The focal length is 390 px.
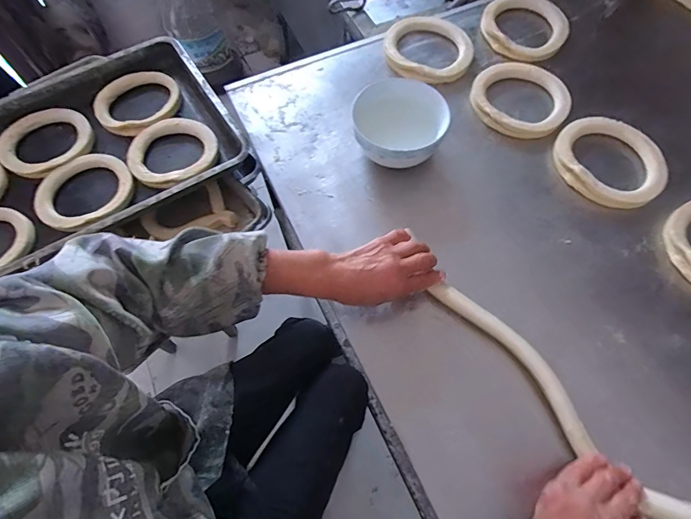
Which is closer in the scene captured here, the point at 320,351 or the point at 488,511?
the point at 488,511

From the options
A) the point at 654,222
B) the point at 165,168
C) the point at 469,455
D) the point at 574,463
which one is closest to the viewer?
the point at 574,463

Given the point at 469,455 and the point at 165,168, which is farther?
the point at 165,168

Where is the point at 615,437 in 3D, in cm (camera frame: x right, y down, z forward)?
(32.6, 21.4, 47.0)

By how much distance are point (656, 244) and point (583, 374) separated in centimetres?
24.1

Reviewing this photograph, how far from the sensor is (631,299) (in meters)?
0.536

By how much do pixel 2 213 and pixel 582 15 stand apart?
123.8cm

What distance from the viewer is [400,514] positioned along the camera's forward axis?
1134 mm

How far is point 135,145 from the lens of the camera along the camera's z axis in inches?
31.24

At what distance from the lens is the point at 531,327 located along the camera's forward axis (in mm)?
538

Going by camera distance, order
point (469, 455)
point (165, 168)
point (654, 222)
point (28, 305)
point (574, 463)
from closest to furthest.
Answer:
point (28, 305) → point (574, 463) → point (469, 455) → point (654, 222) → point (165, 168)

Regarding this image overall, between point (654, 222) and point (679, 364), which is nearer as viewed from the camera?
point (679, 364)

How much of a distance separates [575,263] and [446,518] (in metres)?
0.384

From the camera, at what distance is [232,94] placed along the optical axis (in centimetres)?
75.3

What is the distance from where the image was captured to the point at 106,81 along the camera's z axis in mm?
881

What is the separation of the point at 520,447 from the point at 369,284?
10.34 inches

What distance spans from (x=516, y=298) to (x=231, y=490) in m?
0.513

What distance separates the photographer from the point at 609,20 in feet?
2.771

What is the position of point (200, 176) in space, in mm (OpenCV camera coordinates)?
(-257, -148, 691)

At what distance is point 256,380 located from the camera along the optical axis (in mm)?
722

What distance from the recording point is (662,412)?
1.582ft

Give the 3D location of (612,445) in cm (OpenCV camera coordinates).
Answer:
(31.9, 22.2, 46.6)

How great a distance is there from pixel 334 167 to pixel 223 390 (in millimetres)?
423
